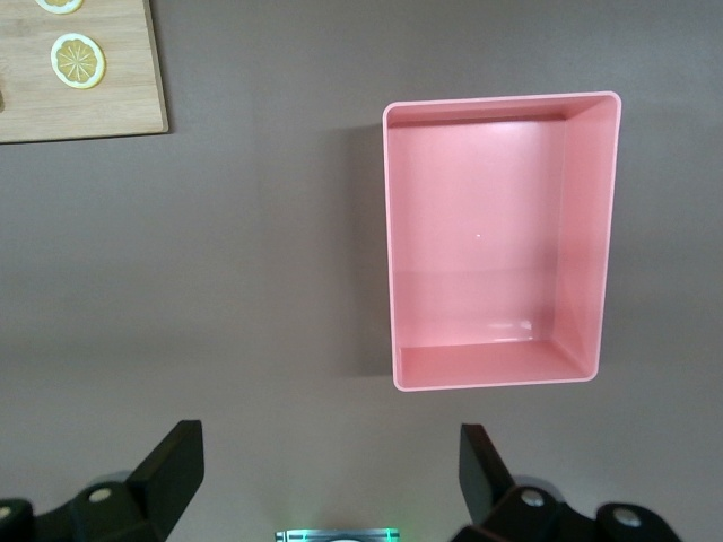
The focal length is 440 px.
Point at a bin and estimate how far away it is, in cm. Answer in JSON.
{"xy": [498, 226], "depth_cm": 56.9}
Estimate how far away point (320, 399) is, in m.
0.632
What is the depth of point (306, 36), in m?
0.512
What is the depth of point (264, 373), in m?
0.621
